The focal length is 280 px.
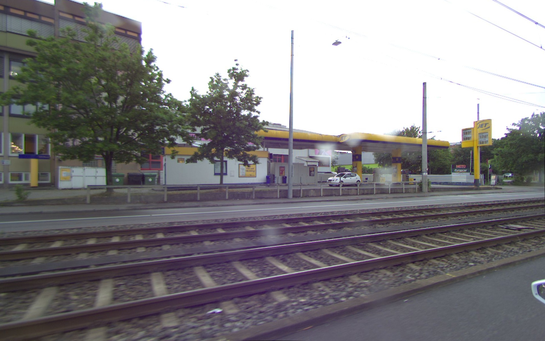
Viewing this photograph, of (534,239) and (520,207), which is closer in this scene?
(534,239)

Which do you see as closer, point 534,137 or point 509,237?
point 509,237

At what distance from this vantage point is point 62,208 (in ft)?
42.5

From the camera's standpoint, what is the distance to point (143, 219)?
961 cm

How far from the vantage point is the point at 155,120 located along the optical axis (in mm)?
15549

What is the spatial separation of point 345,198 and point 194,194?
35.5 ft

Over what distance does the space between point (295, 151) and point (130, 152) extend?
3949cm

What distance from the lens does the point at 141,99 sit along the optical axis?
49.1ft

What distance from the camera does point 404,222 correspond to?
8832 mm

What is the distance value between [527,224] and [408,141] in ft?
80.4

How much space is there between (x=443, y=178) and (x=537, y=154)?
57.0ft

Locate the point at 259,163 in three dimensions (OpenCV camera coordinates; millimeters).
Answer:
(-1431, -868, 27348)

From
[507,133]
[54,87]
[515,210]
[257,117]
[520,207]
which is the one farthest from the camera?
[507,133]

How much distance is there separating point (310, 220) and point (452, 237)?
13.6ft

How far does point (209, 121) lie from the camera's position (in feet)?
62.1

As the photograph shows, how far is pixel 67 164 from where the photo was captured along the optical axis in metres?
23.9

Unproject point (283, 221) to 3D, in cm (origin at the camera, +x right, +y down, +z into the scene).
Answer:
(31, 153, 904)

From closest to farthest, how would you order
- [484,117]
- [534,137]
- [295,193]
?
[295,193] → [484,117] → [534,137]

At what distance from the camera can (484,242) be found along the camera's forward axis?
6.27m

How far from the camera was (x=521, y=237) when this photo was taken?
272 inches

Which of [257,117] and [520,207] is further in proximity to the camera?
[257,117]

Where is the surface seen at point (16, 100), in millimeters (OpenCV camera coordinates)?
(-11607, -3099, 12550)

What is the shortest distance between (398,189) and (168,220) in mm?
24161
